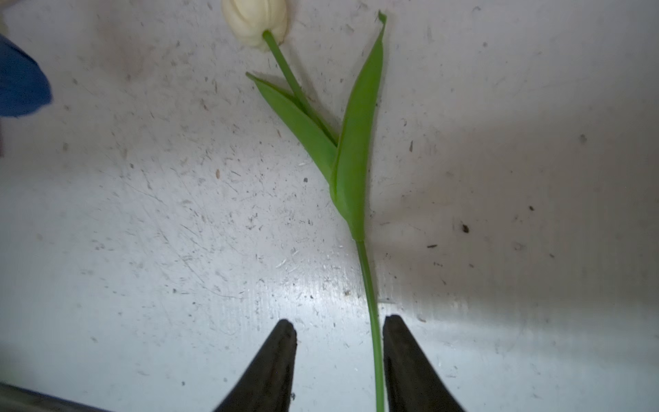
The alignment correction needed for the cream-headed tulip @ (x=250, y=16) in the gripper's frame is 2.0 inches to the left and 4.7 inches up.
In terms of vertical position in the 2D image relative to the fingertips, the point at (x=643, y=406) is further down.
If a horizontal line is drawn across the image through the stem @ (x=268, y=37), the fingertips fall below it.
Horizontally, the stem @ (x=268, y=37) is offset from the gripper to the left.
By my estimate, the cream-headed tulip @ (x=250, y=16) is 5.3 inches from the camera.
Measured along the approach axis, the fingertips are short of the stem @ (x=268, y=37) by 4.0 inches.
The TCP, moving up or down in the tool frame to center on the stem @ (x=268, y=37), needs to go 4.3 inches up.
